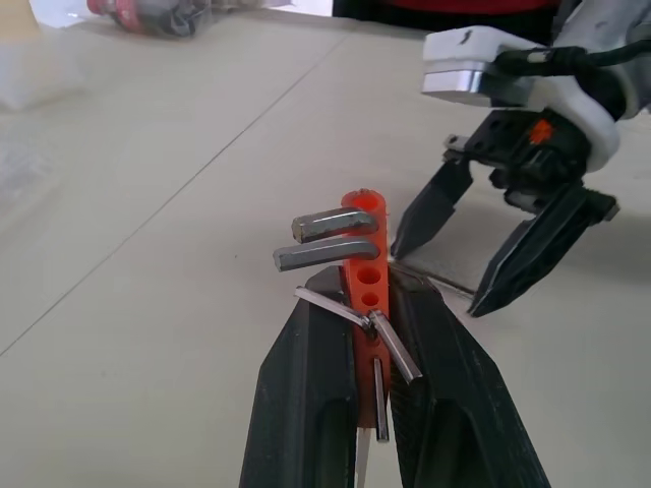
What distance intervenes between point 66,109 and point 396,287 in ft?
1.451

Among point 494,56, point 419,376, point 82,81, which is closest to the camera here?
point 419,376

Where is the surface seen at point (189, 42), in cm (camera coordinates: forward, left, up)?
(55.5, 18.9, 28.2)

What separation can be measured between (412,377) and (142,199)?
11.00 inches

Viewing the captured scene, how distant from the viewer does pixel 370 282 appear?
78mm

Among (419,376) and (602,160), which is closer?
(419,376)

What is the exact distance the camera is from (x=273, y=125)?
38.1cm

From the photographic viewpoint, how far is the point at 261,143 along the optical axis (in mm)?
356

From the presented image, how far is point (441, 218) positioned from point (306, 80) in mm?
293

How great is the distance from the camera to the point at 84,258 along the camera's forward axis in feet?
0.814

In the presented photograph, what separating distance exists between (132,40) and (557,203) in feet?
1.922

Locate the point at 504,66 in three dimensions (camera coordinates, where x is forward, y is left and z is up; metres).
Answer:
(0.173, -0.077, 0.077)

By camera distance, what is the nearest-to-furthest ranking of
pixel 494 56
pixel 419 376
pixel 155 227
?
1. pixel 419 376
2. pixel 494 56
3. pixel 155 227

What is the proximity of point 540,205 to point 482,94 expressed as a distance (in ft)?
0.222

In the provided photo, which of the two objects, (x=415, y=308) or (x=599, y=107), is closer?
(x=415, y=308)

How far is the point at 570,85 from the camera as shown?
183mm

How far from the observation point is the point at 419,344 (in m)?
0.067

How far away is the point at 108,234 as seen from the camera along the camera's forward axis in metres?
0.265

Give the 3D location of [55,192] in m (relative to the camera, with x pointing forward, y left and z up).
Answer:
(0.296, 0.201, 0.039)

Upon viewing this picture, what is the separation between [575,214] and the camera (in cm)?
18.4

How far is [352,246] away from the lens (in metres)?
0.074

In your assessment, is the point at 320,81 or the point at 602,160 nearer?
the point at 602,160
